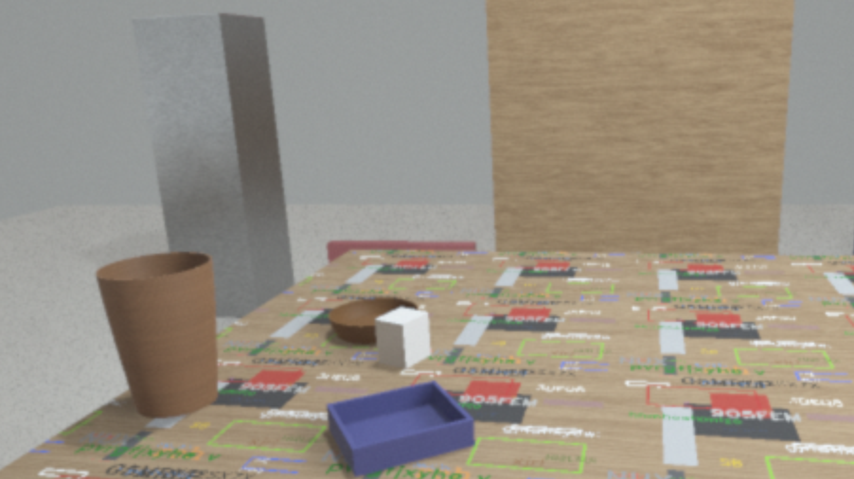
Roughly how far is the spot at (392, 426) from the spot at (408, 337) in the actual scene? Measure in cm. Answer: 11.3 centimeters.
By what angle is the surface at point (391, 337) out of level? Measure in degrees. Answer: 90°.
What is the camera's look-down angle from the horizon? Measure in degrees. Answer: 13°.
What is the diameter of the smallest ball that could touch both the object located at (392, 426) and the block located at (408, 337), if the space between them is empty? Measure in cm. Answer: 7.3 centimeters.
